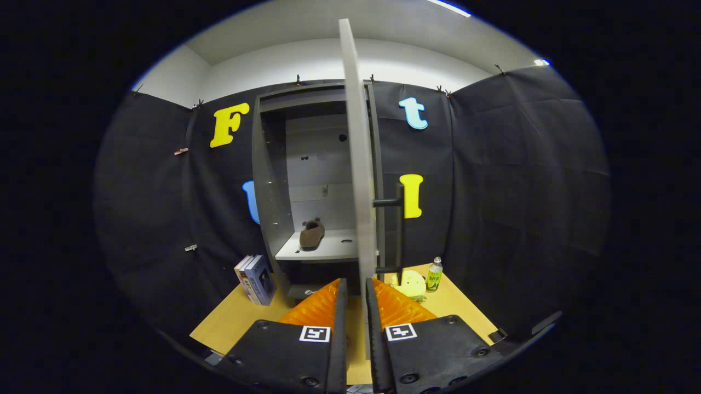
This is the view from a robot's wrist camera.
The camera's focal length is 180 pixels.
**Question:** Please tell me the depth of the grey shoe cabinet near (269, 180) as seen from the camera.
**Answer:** 548 millimetres

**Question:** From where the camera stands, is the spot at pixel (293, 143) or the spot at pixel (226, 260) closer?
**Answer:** the spot at pixel (293, 143)

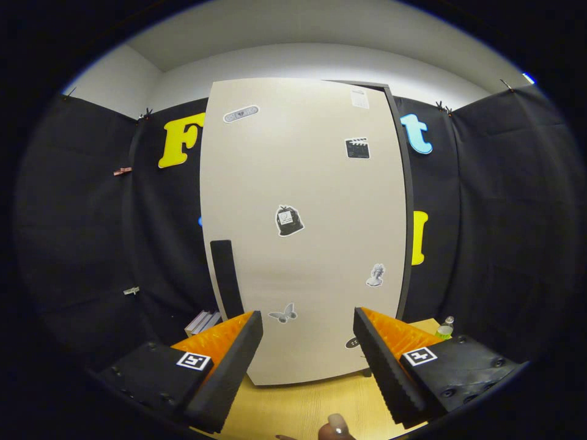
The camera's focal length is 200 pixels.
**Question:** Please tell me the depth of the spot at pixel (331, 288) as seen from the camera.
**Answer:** 320 millimetres

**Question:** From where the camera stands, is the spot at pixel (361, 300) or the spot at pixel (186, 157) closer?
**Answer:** the spot at pixel (361, 300)

